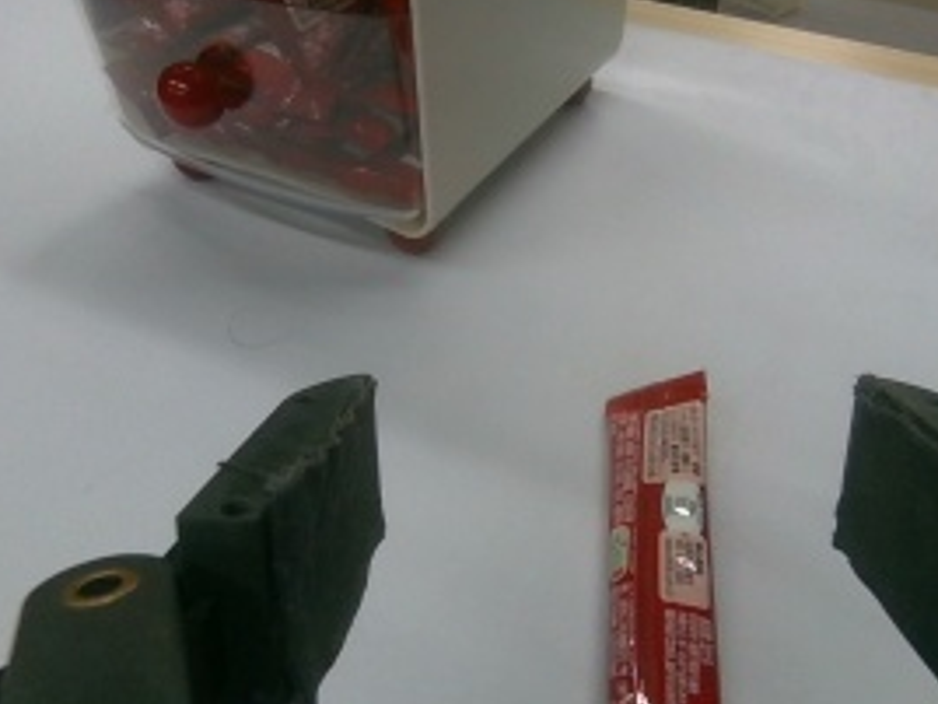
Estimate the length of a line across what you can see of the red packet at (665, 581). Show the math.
Physical size: about 2.0 cm
Opposite edges: (612, 582), (710, 581)
Size in the image = sqrt((710 - 612)^2 + (582 - 581)^2) = 98 px
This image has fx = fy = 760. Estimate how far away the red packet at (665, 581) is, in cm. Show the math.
Depth = focal length * physical size / size in the image = 760 * 2.0 / 98 = 15.5 cm
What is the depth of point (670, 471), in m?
0.176
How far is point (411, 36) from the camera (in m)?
0.186
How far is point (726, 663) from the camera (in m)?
0.158
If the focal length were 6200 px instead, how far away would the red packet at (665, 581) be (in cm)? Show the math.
Depth = focal length * physical size / size in the image = 6200 * 2.0 / 98 = 126.5 cm
